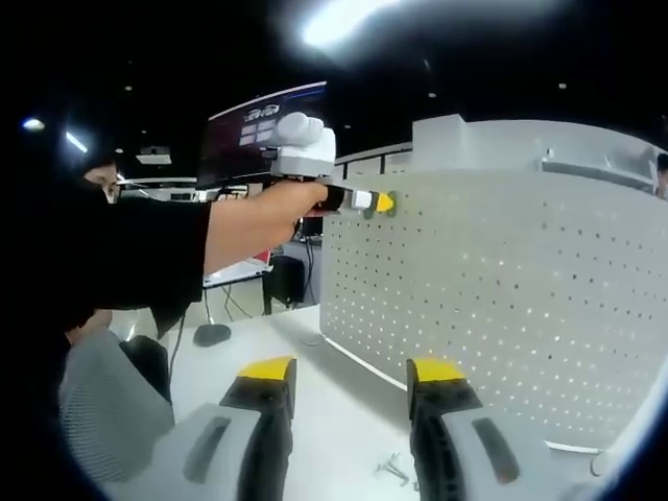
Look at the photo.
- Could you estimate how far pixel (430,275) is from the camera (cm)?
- 30.2 cm.
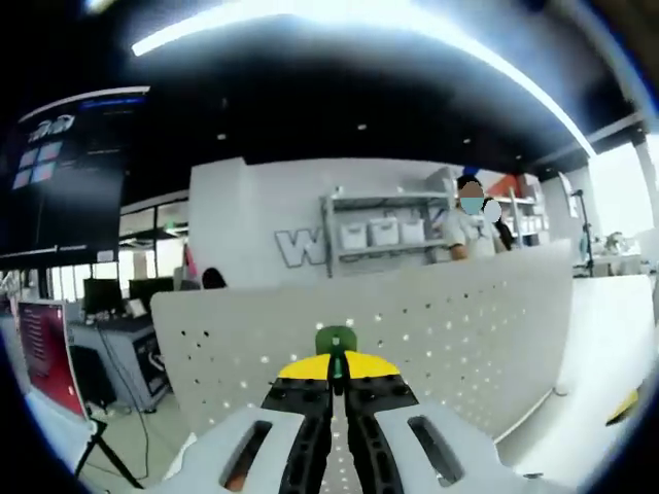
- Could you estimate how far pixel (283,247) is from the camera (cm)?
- 260.1 cm.
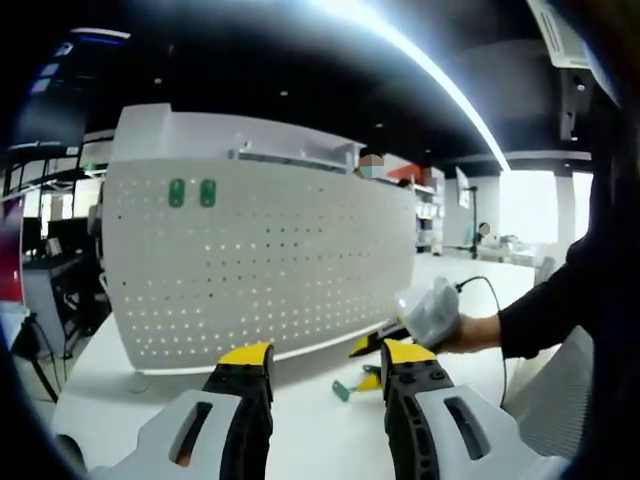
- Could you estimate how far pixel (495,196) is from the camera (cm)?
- 394.8 cm.
